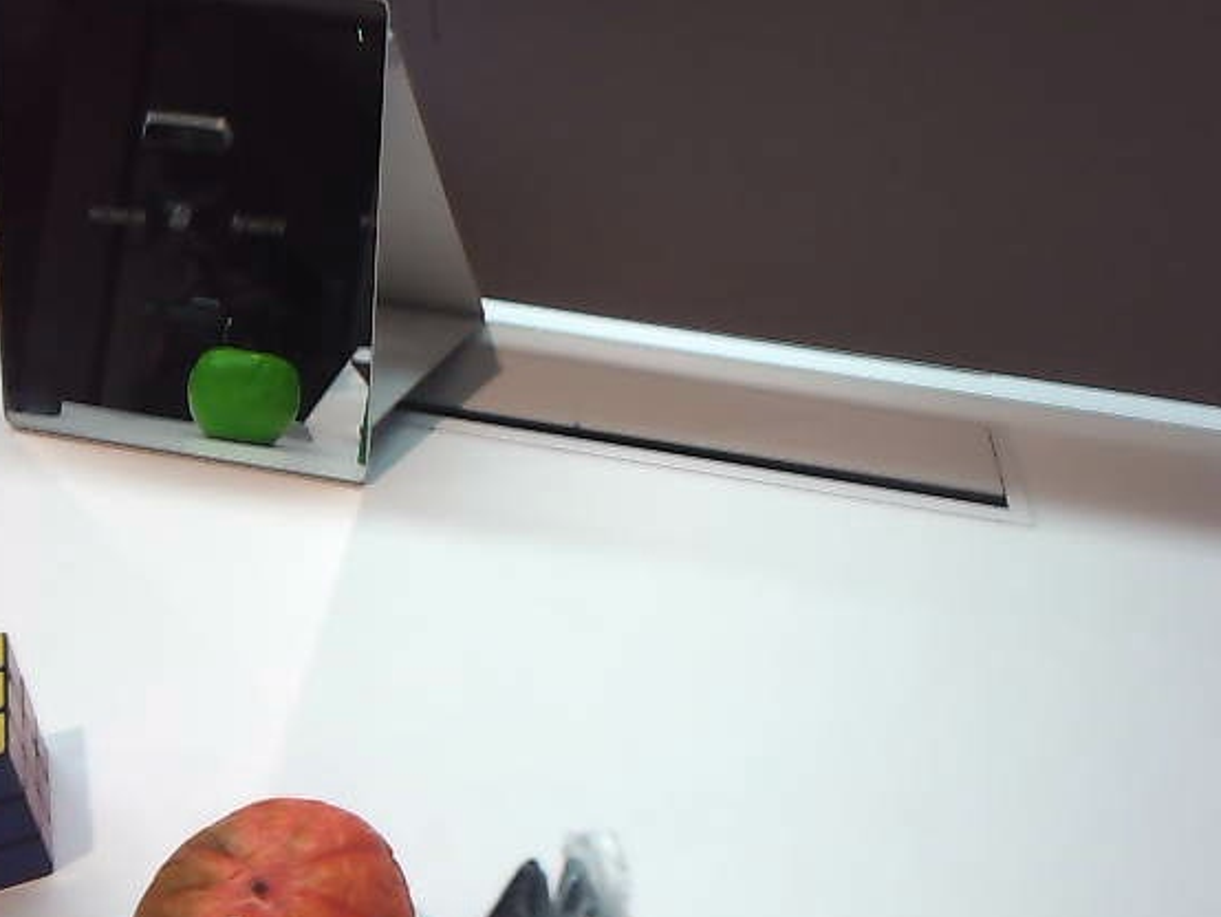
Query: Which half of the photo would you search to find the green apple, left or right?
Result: left
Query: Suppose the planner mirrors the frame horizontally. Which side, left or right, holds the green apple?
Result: right
